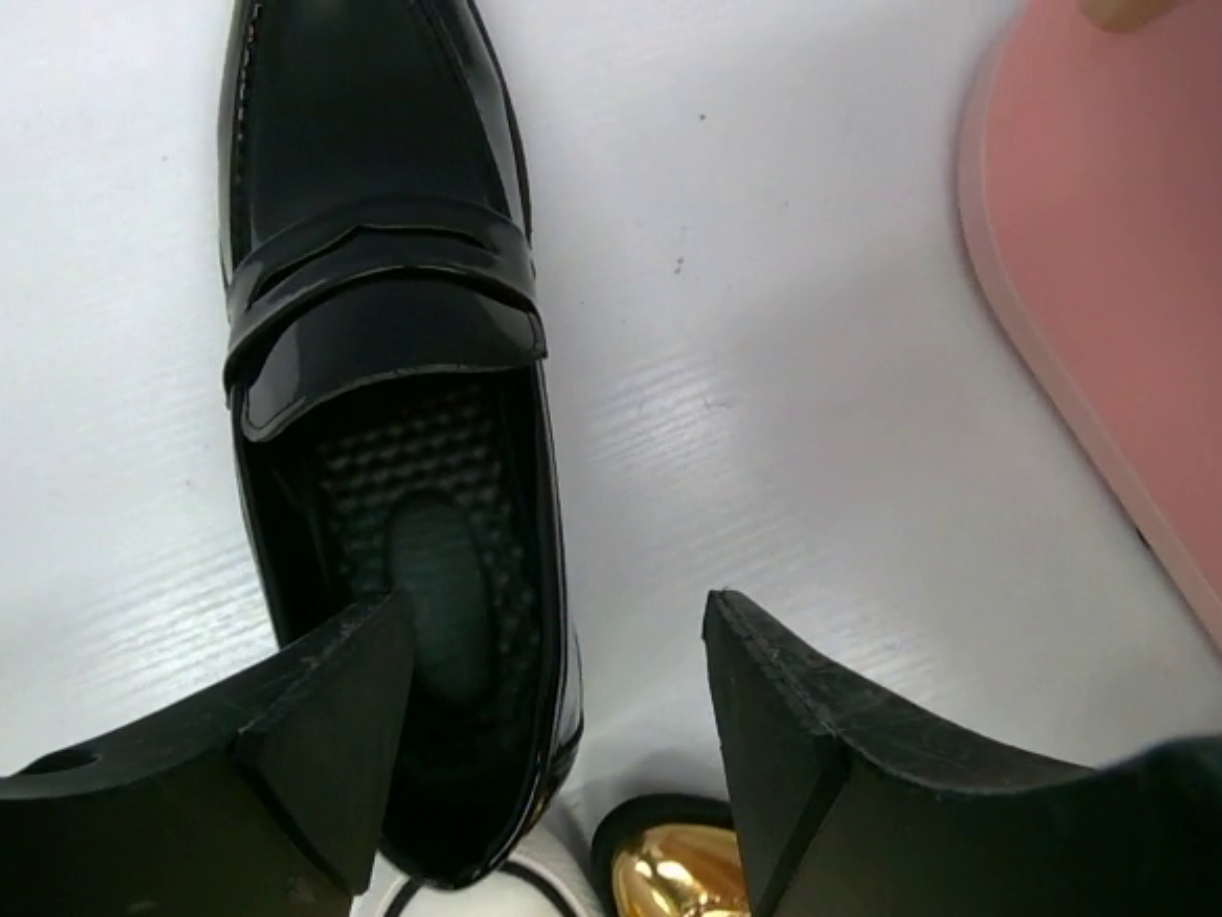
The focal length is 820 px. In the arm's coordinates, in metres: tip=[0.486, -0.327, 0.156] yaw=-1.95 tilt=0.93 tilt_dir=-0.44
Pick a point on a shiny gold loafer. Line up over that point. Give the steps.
Shiny gold loafer: at (670, 888)
Where the gripper would land: (547, 584)
Offset right in the image ≈ 0.038 m
Offset up in the image ≈ -0.093 m
Image right, in the arm's axes = (cos(yaw), sin(yaw)) = (cos(-1.95), sin(-1.95)) = (-0.370, -0.929)
Image up, in the arm's axes = (-sin(yaw), cos(yaw)) = (0.929, -0.370)
Move = offset right × image right + offset up × image up = 0.038 × (-0.370, -0.929) + (-0.093) × (0.929, -0.370) = (-0.100, -0.001) m
Goal = tip + move = (0.486, -0.327) + (-0.100, -0.001) = (0.386, -0.328) m
Length of the move = √((-0.100)² + (-0.001)²) = 0.100 m
Lined up to begin with (within 0.02 m)? 0.100 ≥ 0.02, so no
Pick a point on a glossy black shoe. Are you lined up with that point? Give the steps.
Glossy black shoe: at (386, 361)
Where the gripper would land: (547, 584)
Offset right in the image ≈ -0.035 m
Offset up in the image ≈ 0.051 m
Image right, in the arm's axes = (cos(yaw), sin(yaw)) = (cos(-1.95), sin(-1.95)) = (-0.370, -0.929)
Image up, in the arm's axes = (-sin(yaw), cos(yaw)) = (0.929, -0.370)
Move = offset right × image right + offset up × image up = -0.035 × (-0.370, -0.929) + 0.051 × (0.929, -0.370) = (0.060, 0.014) m
Goal = tip + move = (0.486, -0.327) + (0.060, 0.014) = (0.546, -0.313) m
Length of the move = √(0.060² + 0.014²) = 0.062 m
Lined up (within 0.02 m)? 0.062 ≥ 0.02, so no
